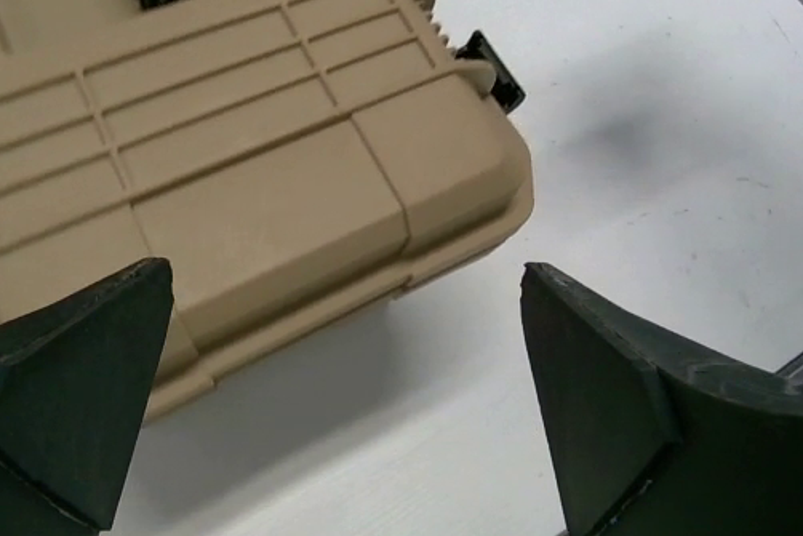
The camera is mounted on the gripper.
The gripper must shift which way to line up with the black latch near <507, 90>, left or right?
right
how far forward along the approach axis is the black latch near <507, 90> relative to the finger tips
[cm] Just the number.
19.3
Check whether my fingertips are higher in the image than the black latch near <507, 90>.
no
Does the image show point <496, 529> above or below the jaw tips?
below
